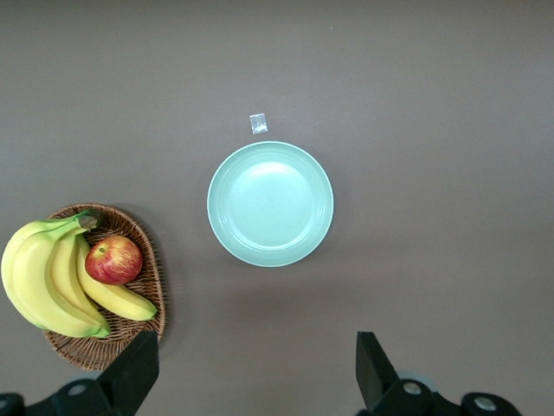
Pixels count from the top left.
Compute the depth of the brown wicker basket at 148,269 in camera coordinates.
54.0cm

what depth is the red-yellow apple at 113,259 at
49.3cm

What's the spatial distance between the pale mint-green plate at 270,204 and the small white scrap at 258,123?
13.0cm

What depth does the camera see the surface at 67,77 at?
52.9cm

